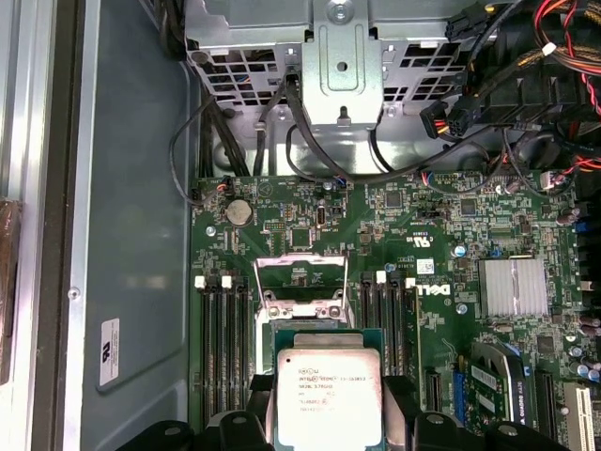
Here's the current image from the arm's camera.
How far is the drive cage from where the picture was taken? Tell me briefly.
Around 8.8 inches.
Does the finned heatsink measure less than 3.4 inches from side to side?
Yep
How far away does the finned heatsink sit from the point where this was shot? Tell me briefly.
Roughly 10.8 inches from the viewpoint.
